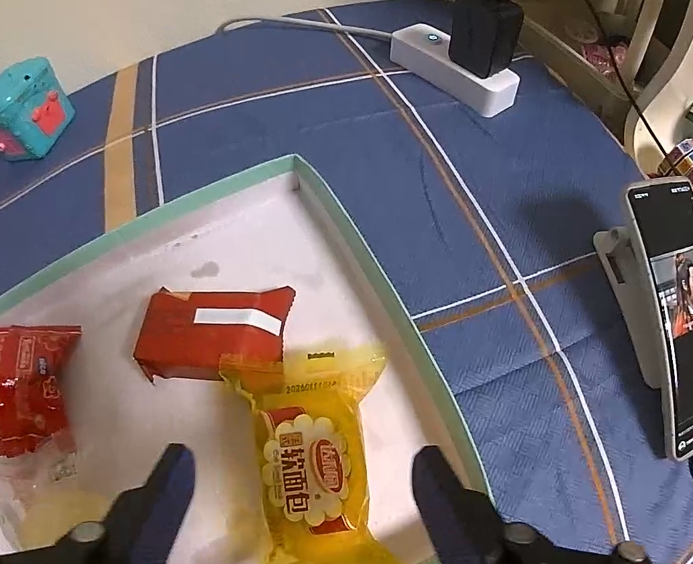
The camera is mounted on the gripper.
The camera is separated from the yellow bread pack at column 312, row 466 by 5.5 in.
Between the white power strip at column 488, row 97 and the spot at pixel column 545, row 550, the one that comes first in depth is the spot at pixel column 545, row 550.
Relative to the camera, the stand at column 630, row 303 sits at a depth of 9.0 in.
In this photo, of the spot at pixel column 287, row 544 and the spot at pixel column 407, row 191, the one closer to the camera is the spot at pixel column 287, row 544.
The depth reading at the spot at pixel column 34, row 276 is 8.2 in.
